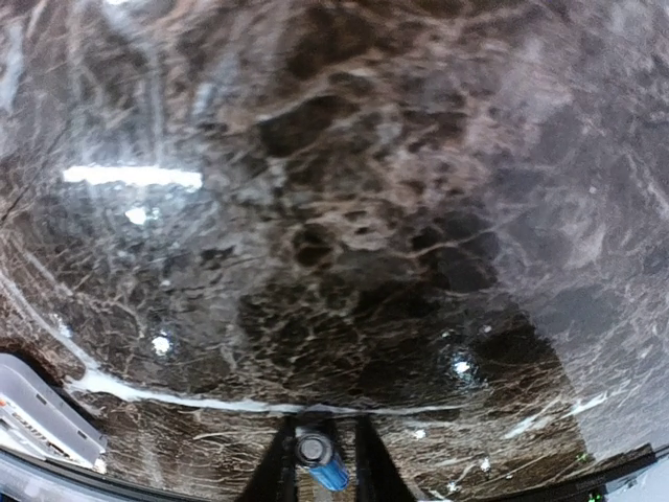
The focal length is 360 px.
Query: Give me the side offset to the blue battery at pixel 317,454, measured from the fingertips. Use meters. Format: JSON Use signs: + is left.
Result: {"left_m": 0.002}
